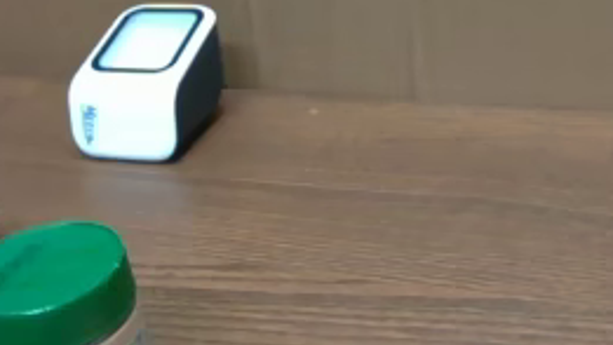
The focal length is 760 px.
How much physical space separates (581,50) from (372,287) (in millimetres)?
284

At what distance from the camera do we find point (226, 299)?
428 mm

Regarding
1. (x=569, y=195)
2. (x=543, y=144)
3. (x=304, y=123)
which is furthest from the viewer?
(x=304, y=123)

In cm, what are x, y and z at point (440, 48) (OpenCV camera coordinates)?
(11.1, -10.3, 62.0)

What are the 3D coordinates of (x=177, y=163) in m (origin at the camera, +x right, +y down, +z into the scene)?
(-0.095, -0.008, 0.585)

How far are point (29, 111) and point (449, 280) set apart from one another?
45.3 centimetres

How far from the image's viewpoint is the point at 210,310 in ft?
1.38

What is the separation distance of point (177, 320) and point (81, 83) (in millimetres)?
244

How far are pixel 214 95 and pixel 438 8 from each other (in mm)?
196

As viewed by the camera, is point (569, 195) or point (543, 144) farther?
point (543, 144)

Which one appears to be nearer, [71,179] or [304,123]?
[71,179]

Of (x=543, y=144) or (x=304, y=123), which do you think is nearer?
(x=543, y=144)

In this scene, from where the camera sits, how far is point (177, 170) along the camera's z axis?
0.57m

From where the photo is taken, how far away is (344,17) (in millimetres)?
641

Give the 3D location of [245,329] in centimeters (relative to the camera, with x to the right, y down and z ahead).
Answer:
(-3.0, 8.1, 40.2)

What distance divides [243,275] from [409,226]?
107 mm

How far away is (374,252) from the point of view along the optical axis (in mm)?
452

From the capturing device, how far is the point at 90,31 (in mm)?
754

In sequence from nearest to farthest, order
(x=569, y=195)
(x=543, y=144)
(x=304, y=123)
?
(x=569, y=195) < (x=543, y=144) < (x=304, y=123)

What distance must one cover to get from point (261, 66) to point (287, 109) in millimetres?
64

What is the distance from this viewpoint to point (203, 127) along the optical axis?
638 mm

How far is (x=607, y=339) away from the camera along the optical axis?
1.194 ft

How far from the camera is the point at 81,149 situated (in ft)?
1.96
